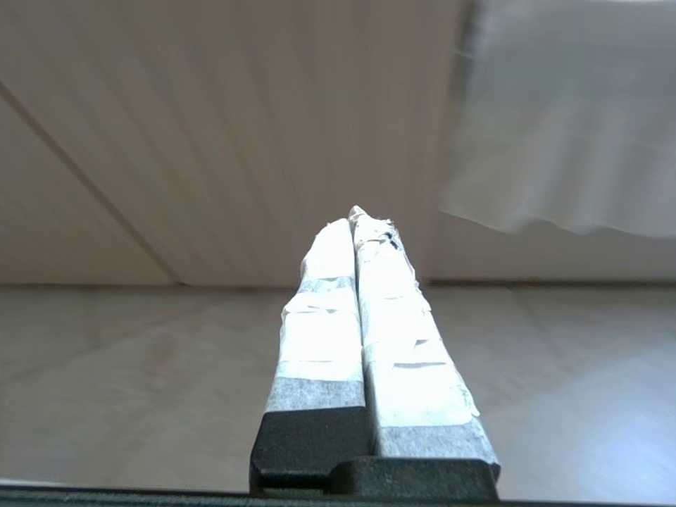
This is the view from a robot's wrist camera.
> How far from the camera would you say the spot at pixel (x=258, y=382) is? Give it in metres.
0.745 m
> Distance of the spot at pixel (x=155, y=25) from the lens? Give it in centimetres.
35.5 cm
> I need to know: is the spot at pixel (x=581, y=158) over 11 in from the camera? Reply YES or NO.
YES
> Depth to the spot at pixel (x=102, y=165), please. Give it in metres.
0.514 m
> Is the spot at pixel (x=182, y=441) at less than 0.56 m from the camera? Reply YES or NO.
NO
